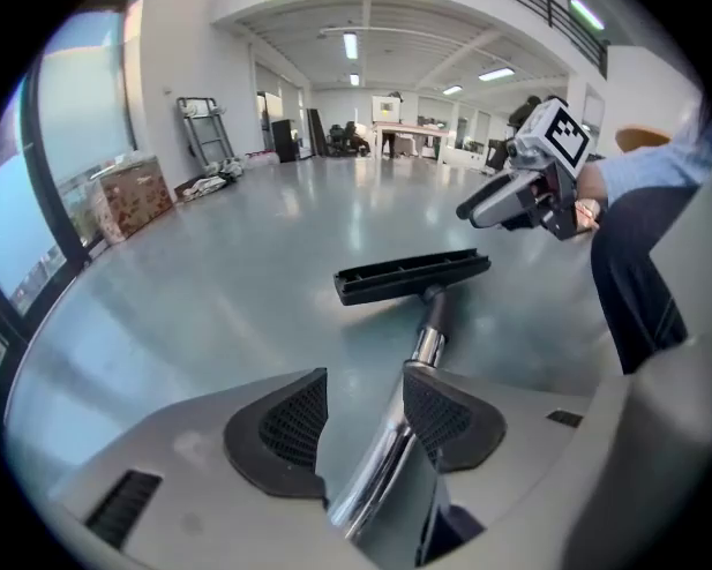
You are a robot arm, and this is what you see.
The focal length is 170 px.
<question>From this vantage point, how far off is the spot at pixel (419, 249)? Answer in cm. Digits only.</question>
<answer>39.0</answer>
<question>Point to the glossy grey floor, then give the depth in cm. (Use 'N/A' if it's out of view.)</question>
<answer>(222, 279), 32.1 cm</answer>
